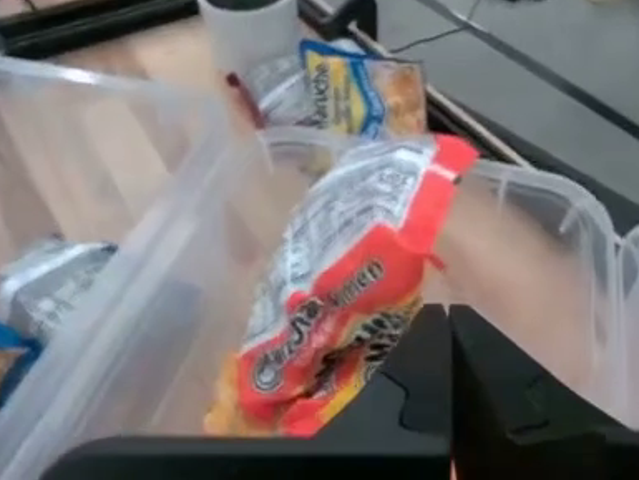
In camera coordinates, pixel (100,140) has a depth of 362 millimetres.
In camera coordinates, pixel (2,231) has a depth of 457 millimetres.
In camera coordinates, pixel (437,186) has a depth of 205 millimetres.
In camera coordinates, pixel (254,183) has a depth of 282 millimetres.
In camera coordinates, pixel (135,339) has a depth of 215 millimetres.
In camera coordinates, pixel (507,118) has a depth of 1898 millimetres.
